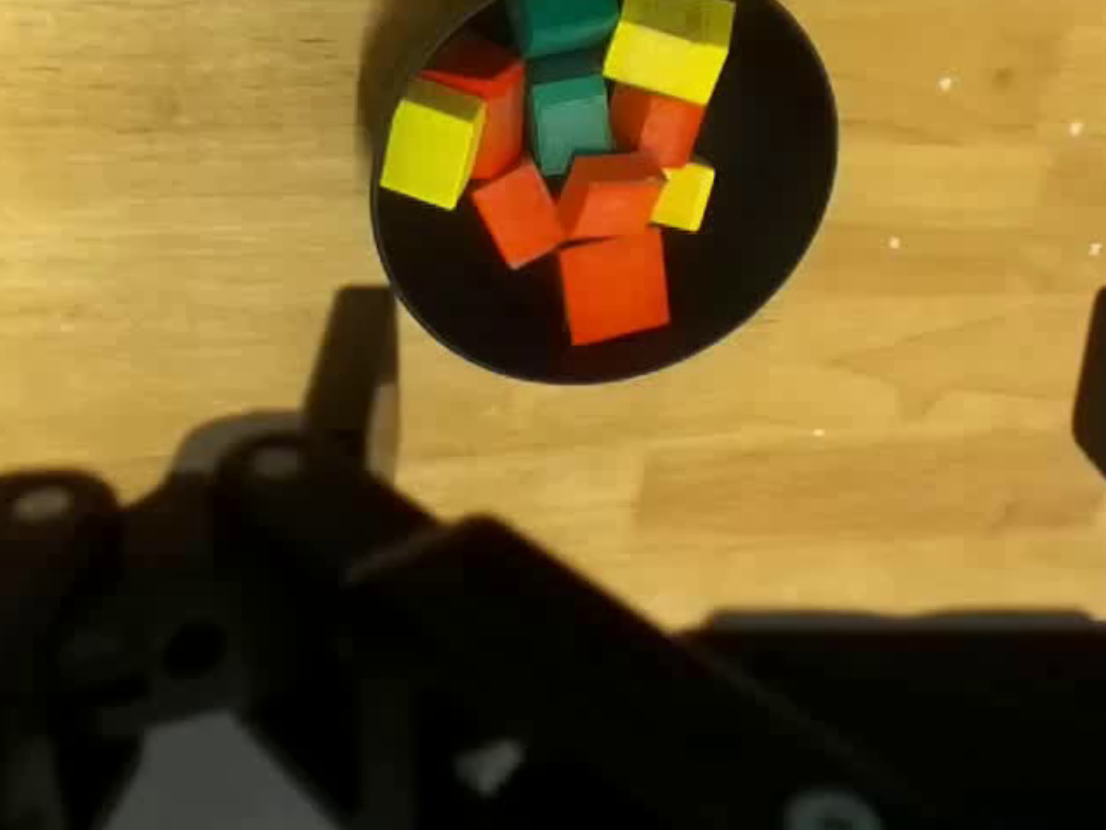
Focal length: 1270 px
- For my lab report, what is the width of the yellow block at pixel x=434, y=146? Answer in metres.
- 0.03 metres
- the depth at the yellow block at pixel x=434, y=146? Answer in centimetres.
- 45 centimetres
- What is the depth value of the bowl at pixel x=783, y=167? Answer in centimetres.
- 50 centimetres
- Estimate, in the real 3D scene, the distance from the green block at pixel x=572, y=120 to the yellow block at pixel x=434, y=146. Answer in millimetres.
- 58 millimetres
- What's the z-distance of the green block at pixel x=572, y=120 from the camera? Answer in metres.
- 0.48 metres
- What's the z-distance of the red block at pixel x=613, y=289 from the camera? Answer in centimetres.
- 51 centimetres
